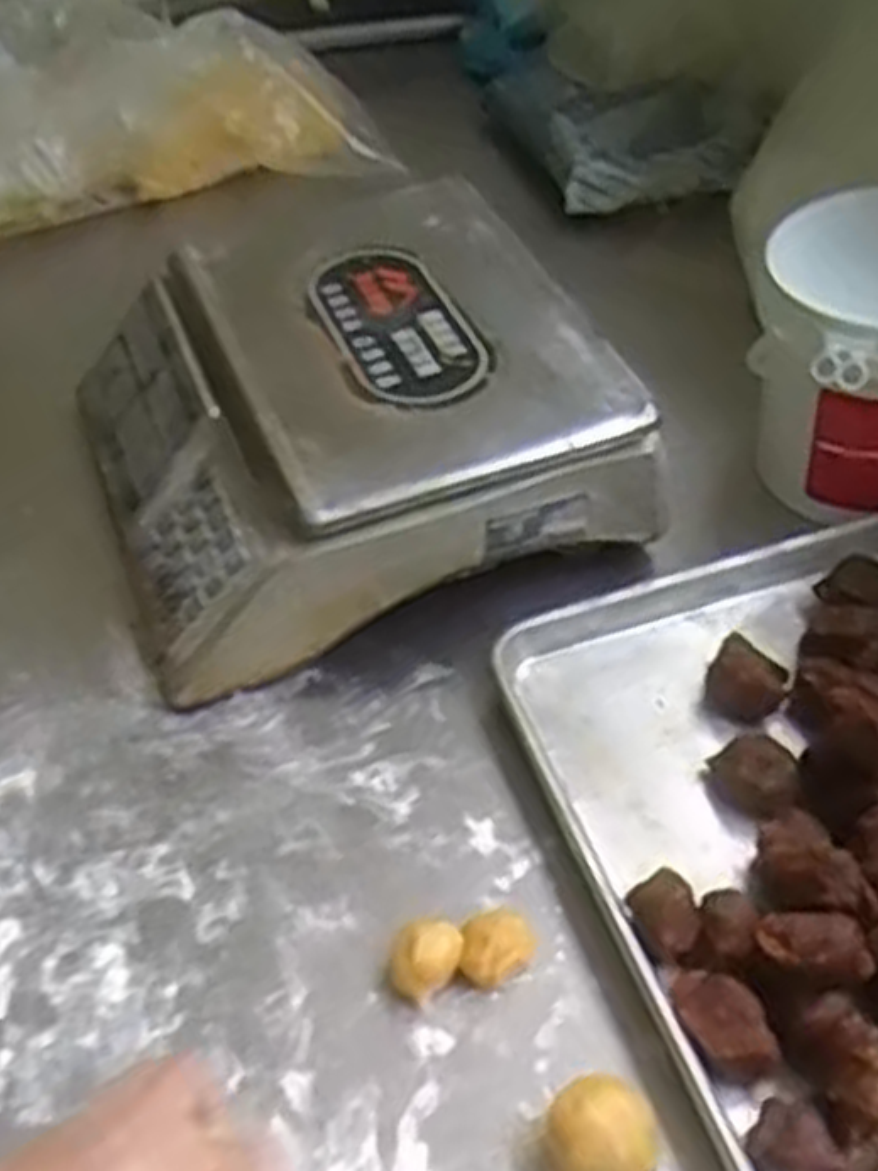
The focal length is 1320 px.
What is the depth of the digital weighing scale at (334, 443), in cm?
89.2
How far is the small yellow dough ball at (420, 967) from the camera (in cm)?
66.7
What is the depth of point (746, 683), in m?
0.75
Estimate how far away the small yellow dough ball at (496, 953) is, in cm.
67.1
